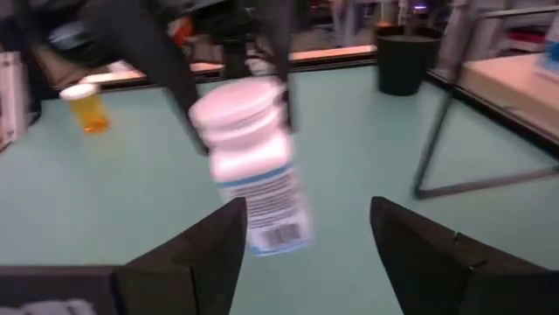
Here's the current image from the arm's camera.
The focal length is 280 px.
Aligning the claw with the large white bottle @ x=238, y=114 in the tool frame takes 2.8 centimeters left and 3.3 centimeters up.
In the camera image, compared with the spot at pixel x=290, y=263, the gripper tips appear higher.
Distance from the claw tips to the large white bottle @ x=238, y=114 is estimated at 4.6 centimeters.
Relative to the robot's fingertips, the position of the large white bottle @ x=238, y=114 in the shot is higher.
